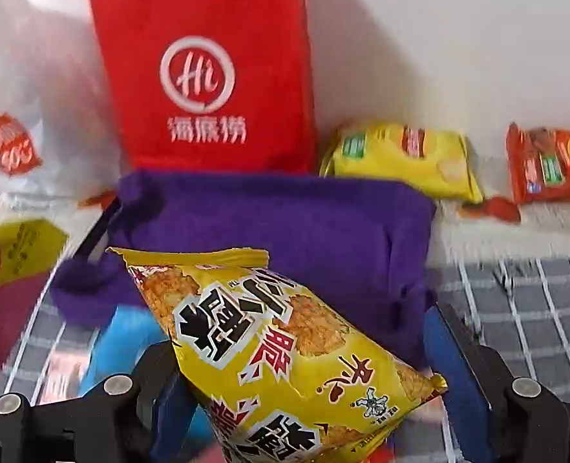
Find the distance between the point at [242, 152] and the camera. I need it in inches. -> 17.2 inches.
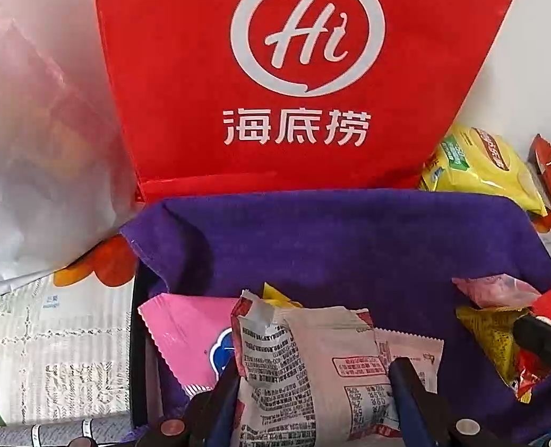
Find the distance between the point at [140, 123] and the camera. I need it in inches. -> 7.4 inches.
